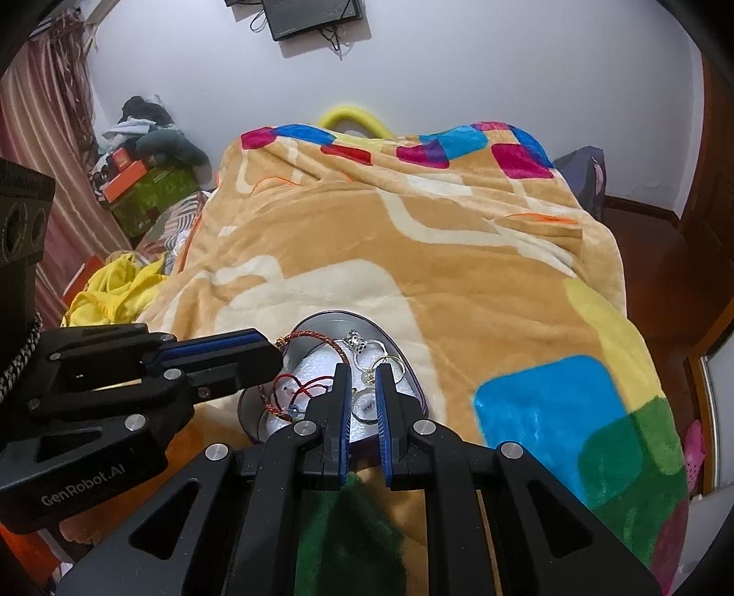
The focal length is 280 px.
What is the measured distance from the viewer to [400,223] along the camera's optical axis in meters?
0.258

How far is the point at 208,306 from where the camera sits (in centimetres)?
25.1

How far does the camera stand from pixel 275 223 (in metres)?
0.293

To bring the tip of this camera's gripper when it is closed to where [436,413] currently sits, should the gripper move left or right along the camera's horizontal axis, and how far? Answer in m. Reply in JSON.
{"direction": "right", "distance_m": 0.046}

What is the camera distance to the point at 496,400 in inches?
5.83

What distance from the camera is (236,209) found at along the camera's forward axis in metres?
0.475

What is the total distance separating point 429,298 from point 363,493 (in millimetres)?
145

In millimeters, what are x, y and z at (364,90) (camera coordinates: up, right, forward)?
(955, 30, 1012)

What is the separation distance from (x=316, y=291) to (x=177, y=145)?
64.23 inches

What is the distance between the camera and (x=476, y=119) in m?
0.999

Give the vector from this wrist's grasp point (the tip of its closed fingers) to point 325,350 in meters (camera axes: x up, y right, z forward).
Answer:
(0.006, -0.022, 0.052)

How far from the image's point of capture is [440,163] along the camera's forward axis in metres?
0.532

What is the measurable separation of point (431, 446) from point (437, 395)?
3.84 inches

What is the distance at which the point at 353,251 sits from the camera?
0.247 meters

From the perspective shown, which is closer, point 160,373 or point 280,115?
point 160,373

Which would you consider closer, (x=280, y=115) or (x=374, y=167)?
(x=374, y=167)

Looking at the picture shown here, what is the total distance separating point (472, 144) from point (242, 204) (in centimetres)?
47.9

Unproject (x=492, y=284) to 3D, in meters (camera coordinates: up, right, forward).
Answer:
(0.014, 0.105, 0.205)

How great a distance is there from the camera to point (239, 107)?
1.131 m

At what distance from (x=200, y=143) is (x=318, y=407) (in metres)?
1.830

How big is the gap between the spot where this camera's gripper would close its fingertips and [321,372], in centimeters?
4.8

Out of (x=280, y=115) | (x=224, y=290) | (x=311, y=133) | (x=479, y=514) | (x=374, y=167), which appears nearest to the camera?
(x=479, y=514)

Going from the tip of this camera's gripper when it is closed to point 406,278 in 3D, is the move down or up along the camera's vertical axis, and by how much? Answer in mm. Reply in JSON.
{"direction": "up", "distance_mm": 57}

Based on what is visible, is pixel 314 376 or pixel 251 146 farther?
pixel 251 146

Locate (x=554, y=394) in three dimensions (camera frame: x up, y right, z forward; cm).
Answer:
(-5.6, 12.1, 13.7)

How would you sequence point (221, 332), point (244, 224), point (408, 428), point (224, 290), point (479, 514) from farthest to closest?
point (244, 224) → point (224, 290) → point (221, 332) → point (408, 428) → point (479, 514)
